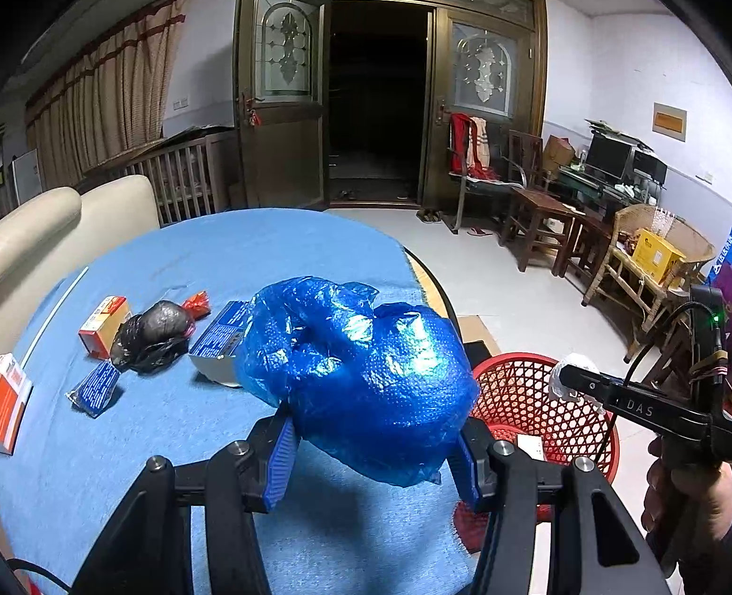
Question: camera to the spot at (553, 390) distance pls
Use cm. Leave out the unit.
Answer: 20.5

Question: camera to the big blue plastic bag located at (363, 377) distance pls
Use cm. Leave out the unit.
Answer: 8.3

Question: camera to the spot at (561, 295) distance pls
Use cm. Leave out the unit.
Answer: 153.3

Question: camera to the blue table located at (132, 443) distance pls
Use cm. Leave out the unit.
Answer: 18.1

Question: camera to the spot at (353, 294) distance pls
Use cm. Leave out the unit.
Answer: 10.3

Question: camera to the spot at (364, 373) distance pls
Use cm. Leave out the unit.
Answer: 8.4

